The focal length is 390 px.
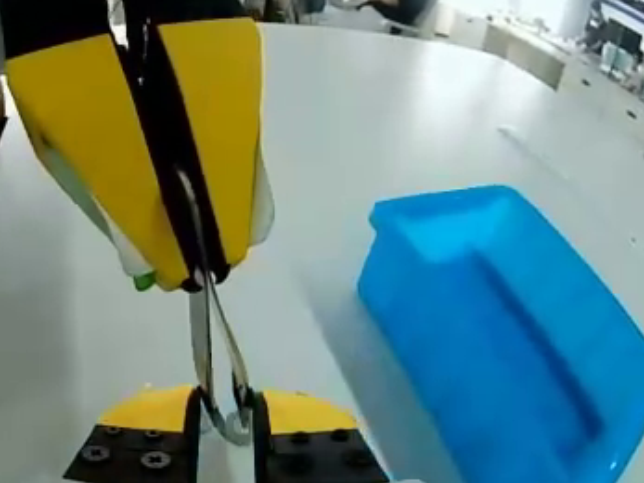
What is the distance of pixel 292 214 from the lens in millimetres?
251

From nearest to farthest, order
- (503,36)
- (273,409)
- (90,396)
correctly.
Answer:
(273,409)
(90,396)
(503,36)

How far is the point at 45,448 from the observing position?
0.355 feet

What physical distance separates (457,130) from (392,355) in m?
0.331

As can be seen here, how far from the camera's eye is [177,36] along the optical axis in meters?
0.063

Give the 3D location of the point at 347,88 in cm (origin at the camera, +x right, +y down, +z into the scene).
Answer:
(3.8, -18.7, 46.2)

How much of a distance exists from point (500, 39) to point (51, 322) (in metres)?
3.385

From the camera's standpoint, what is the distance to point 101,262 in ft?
0.602

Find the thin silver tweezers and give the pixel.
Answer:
(205,298)

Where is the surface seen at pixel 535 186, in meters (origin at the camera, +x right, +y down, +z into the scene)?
(0.234, -0.052, 0.377)

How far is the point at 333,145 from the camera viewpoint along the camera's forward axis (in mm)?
333

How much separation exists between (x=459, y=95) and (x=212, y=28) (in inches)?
22.75

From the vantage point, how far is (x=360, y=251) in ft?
0.786

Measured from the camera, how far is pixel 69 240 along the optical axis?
0.614 feet

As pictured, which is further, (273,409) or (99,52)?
(273,409)

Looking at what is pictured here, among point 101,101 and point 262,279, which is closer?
point 101,101

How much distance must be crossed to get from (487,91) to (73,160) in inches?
28.26

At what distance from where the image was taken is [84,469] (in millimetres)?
58
